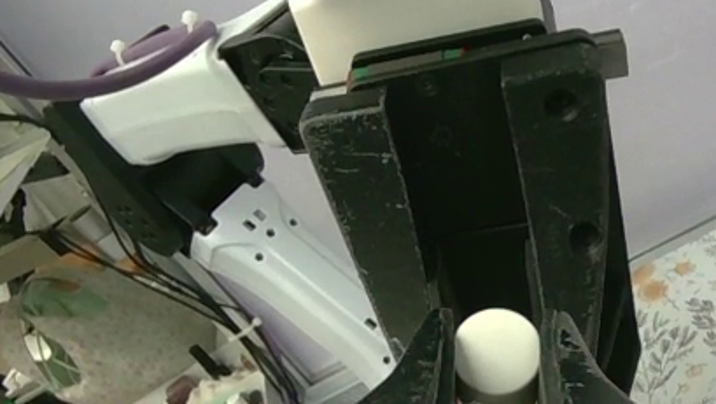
Of pixel (478, 160) and pixel (32, 18), which has the smaller depth? Reply in plain English. Comparing how far pixel (478, 160) and pixel (32, 18) are from the camera, the nearer is pixel (478, 160).
Of pixel (235, 151) and pixel (456, 280), which has the smaller depth? Reply in plain English. Comparing how far pixel (235, 151) and pixel (456, 280) are from the camera, the nearer is pixel (456, 280).
Of pixel (443, 191) and pixel (645, 165), which has the smaller depth? Reply in plain English. Comparing how far pixel (443, 191) and pixel (645, 165) are from the camera, the nearer is pixel (443, 191).
how far away is pixel (196, 200) from the camera in this shot
In centimeters, please. A rough figure will do. Reply in plain English. The range from the camera to pixel (196, 200) is 52 centimeters.
